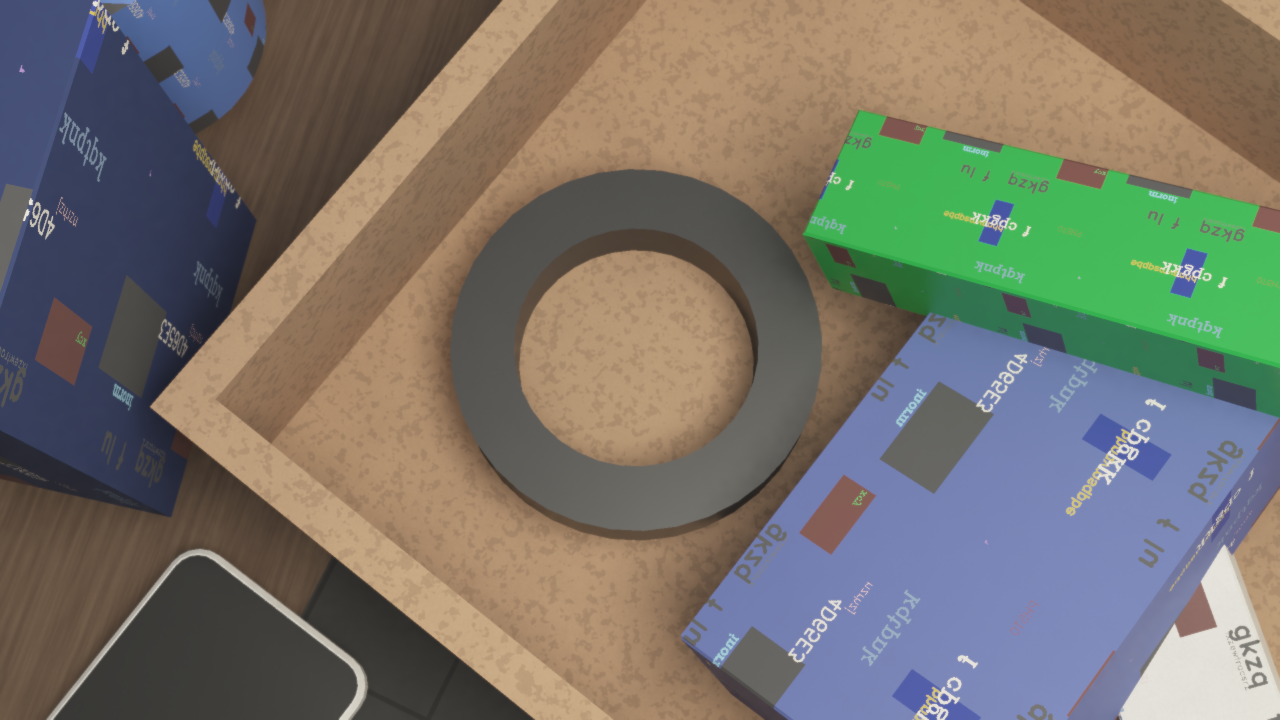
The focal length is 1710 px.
* **which farther the spot at pixel [764, 87] vs the spot at pixel [1133, 552]:** spot at pixel [764, 87]
* **further back: the spot at pixel [980, 210] or the spot at pixel [195, 467]:** spot at pixel [195, 467]
* **the spot at pixel [906, 331] minus the spot at pixel [890, 497] depth (cm):** 7.9
* **the spot at pixel [868, 525] distance to camera (cm):** 47.6
* **the spot at pixel [906, 331] ↔ the spot at pixel [890, 497] distance (cm):** 9.4
* **measured distance the spot at pixel [195, 467] to the spot at pixel [1133, 552] (cm):** 29.1
